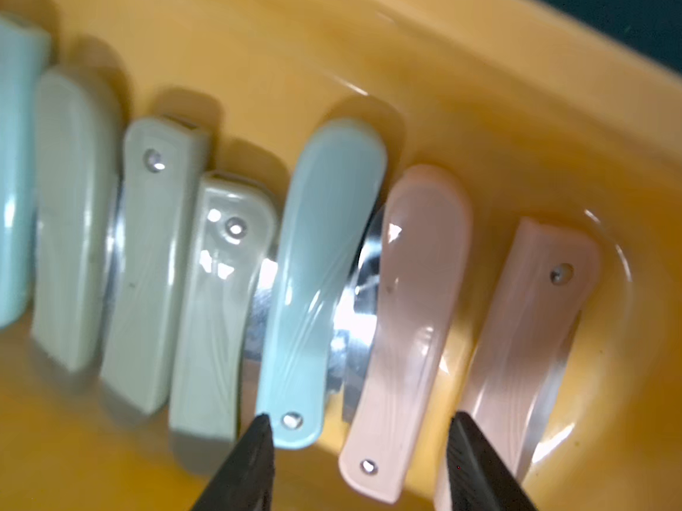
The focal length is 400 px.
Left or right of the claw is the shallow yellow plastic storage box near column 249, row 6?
Left
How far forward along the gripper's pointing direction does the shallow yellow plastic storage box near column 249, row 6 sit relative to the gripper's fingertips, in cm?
4.6 cm
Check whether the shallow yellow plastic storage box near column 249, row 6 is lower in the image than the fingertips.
No
